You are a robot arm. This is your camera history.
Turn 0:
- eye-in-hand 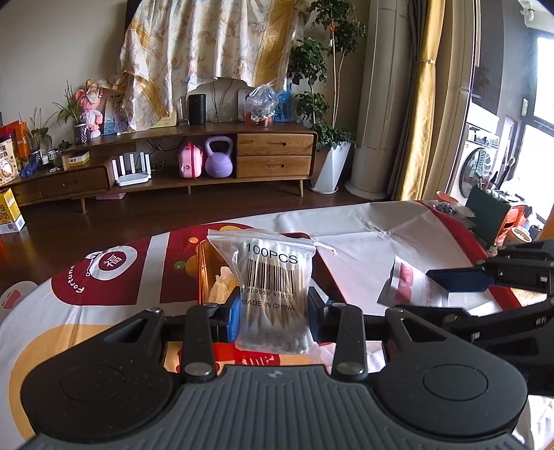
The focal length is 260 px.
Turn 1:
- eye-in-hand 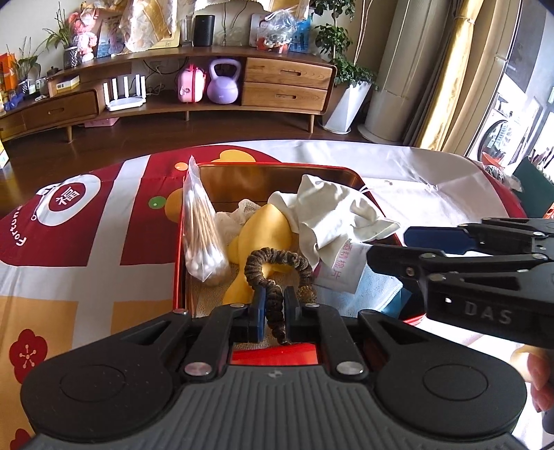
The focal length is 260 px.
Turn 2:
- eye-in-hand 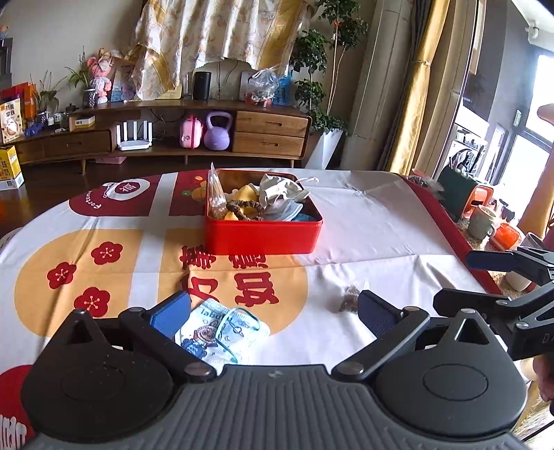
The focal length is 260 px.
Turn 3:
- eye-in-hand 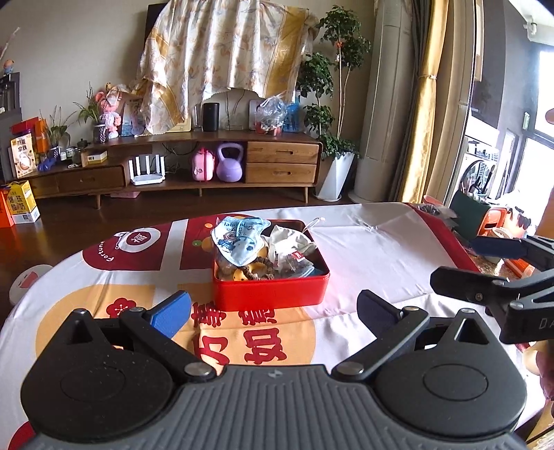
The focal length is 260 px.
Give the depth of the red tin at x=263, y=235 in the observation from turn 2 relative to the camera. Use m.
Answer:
The red tin at x=263, y=235 in the observation from turn 2 appears at a camera distance of 0.38 m.
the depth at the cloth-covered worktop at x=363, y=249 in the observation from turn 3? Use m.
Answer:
The photo places the cloth-covered worktop at x=363, y=249 in the observation from turn 3 at a depth of 0.57 m.
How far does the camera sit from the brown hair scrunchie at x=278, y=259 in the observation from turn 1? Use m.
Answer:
The scene depth at the brown hair scrunchie at x=278, y=259 in the observation from turn 1 is 0.17 m.
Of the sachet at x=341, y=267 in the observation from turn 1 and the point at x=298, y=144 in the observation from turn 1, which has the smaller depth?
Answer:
Of the sachet at x=341, y=267 in the observation from turn 1 and the point at x=298, y=144 in the observation from turn 1, the one in front from the camera's view is the sachet at x=341, y=267 in the observation from turn 1.
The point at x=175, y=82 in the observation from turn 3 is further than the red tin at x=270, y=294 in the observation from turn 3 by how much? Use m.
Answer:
Measured from the camera, the point at x=175, y=82 in the observation from turn 3 sits behind the red tin at x=270, y=294 in the observation from turn 3 by 1.07 m.
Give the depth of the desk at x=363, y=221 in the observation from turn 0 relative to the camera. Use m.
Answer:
The desk at x=363, y=221 in the observation from turn 0 lies at roughly 0.60 m from the camera.
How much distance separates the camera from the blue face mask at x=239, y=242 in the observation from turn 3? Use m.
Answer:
The distance from the camera to the blue face mask at x=239, y=242 in the observation from turn 3 is 0.42 m.
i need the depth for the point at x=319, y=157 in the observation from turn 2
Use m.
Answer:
The camera is separated from the point at x=319, y=157 in the observation from turn 2 by 1.85 m.
